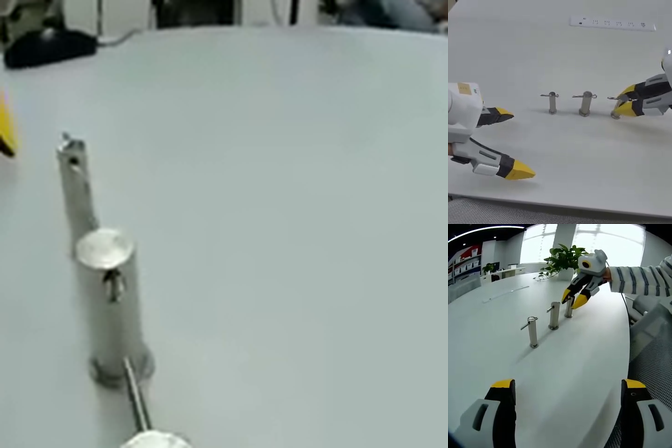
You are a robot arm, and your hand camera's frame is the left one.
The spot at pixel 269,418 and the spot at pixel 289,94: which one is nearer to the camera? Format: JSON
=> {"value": "spot at pixel 269,418"}
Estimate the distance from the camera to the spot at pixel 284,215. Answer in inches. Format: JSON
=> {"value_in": 10.7}
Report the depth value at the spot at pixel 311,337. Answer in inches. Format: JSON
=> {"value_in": 7.9}
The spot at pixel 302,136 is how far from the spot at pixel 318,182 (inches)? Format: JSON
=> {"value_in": 2.7}
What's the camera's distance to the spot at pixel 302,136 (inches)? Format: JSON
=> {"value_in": 14.1}
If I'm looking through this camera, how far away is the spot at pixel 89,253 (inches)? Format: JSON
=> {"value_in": 5.5}
